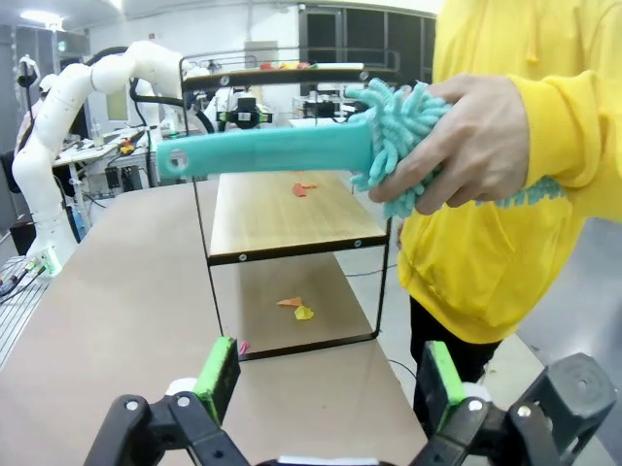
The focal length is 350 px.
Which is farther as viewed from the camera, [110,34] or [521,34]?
[110,34]

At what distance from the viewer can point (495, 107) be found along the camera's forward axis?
0.667 ft

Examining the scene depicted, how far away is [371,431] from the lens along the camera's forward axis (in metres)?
0.321

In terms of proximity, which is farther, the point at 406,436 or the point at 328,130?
the point at 406,436

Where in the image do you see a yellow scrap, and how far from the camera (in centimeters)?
(302, 313), 51.0 centimeters

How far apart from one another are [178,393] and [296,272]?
0.508m

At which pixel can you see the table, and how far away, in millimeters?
[108,311], 597 millimeters

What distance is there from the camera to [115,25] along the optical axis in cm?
387.2

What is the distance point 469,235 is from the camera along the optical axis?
0.473 meters

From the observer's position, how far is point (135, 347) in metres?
0.495

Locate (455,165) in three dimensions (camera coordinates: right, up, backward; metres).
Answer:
(0.099, 0.051, -0.214)

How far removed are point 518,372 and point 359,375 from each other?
3.893ft

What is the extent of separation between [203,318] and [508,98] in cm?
49.8

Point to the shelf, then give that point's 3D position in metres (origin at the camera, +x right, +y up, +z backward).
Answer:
(292, 228), at (-0.014, 0.016, -0.392)

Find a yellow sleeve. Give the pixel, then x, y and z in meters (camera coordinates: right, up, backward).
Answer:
(574, 96), at (0.198, 0.107, -0.189)

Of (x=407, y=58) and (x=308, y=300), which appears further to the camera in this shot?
(x=407, y=58)

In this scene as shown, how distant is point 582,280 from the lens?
1619 mm

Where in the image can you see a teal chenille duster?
(292, 149)

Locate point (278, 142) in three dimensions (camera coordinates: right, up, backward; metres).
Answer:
(-0.017, 0.066, -0.226)

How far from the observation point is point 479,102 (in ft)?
0.675

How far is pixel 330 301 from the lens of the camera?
0.528 m
